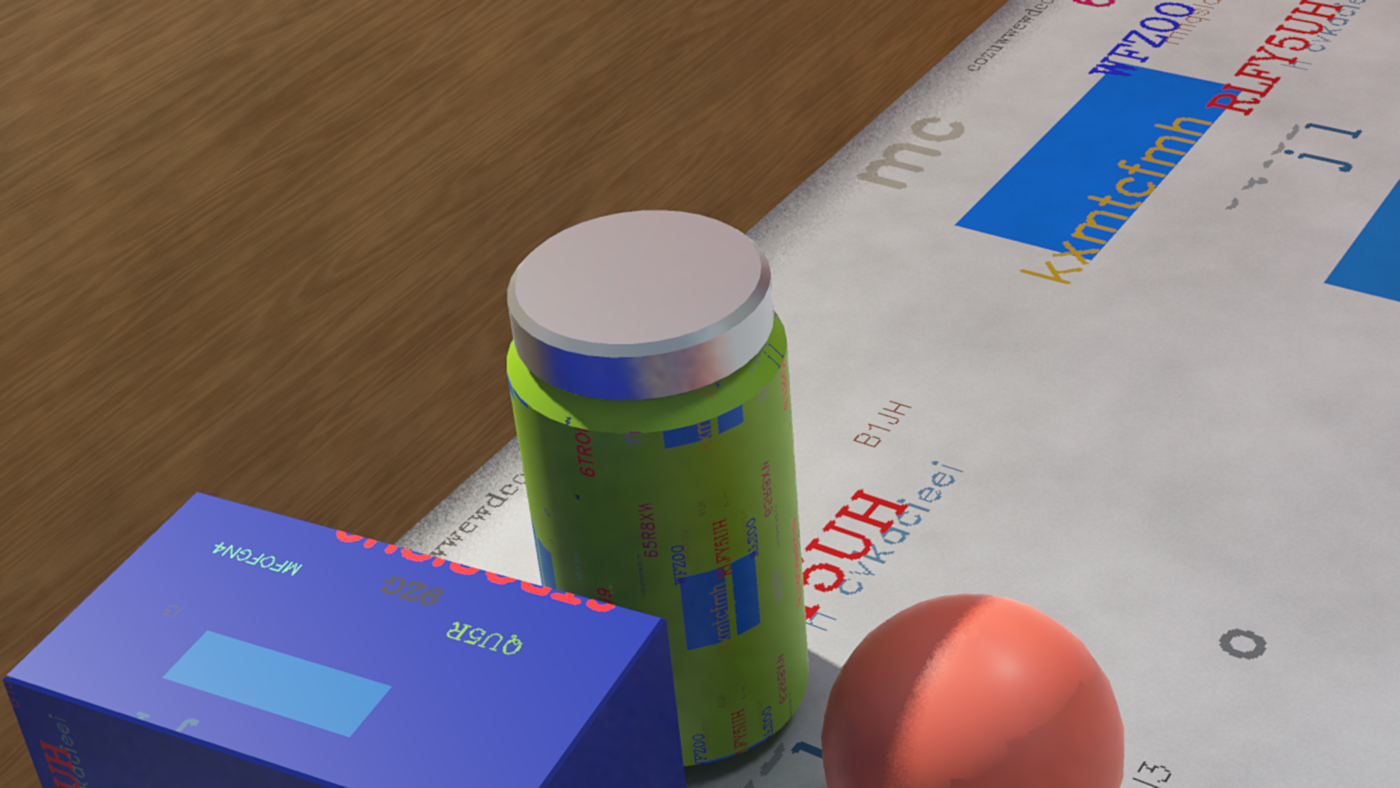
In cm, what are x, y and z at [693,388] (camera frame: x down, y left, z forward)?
(-0.1, 0.1, 45.1)

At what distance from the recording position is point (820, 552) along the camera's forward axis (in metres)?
0.580

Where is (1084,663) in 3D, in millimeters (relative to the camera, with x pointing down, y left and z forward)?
(58, -83, 456)

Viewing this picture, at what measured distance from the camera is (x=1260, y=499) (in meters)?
0.583

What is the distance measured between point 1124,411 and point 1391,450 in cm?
7.5

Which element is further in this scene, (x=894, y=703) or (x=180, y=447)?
(x=180, y=447)

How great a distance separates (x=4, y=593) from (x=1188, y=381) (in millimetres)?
438

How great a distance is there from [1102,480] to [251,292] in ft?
1.300

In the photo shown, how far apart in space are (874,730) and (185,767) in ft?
0.466

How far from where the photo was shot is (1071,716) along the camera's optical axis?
44.4cm

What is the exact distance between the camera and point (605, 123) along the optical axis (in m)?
1.034

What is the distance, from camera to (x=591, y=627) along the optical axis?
436 mm

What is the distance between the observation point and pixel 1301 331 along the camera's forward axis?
25.45 inches

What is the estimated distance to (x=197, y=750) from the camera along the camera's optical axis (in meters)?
0.420

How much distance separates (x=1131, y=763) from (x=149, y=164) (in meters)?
0.451

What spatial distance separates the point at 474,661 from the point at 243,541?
70 millimetres

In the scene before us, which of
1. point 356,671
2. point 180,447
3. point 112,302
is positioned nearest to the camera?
point 356,671

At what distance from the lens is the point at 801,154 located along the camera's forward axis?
121.0 cm

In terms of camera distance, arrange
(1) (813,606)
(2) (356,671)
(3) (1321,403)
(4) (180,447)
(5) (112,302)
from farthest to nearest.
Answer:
(4) (180,447) > (5) (112,302) > (3) (1321,403) > (1) (813,606) > (2) (356,671)

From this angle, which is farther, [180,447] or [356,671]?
[180,447]

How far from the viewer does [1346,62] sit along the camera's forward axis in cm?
78.3

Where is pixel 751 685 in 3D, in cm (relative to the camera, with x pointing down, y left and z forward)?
(6.9, -1.2, 50.2)

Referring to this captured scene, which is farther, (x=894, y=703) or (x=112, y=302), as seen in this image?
(x=112, y=302)
